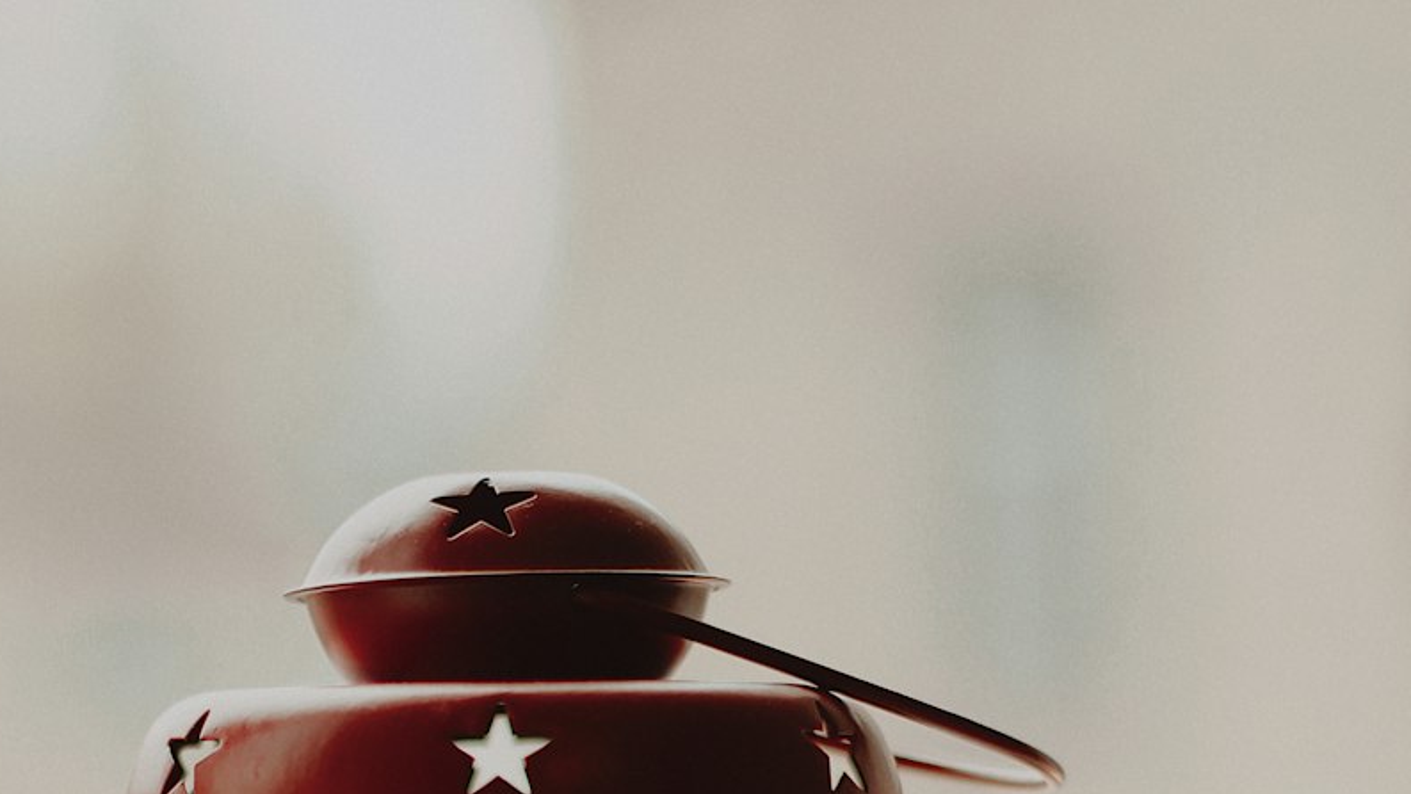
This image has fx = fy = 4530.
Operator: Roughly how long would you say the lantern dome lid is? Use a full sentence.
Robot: The actual length of the lantern dome lid is close to 53mm.
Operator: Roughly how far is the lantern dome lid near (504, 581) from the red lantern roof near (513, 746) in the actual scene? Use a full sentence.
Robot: From the lantern dome lid near (504, 581) to the red lantern roof near (513, 746) it is 24mm.
